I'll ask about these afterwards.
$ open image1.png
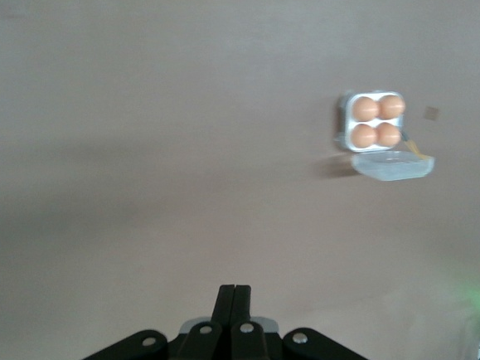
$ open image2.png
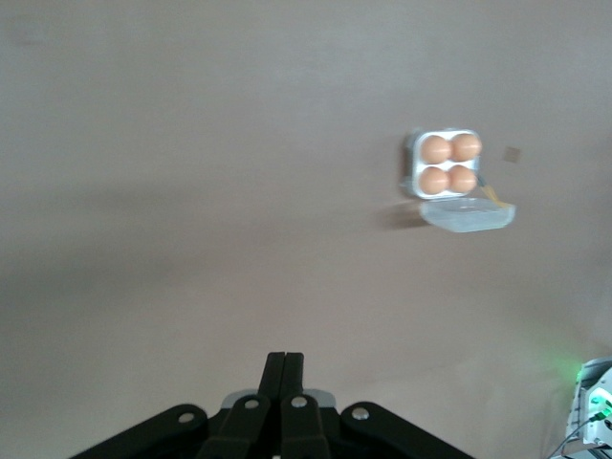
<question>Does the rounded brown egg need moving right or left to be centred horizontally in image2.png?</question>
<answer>Left.</answer>
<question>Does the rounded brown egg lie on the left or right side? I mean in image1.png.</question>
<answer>Right.</answer>
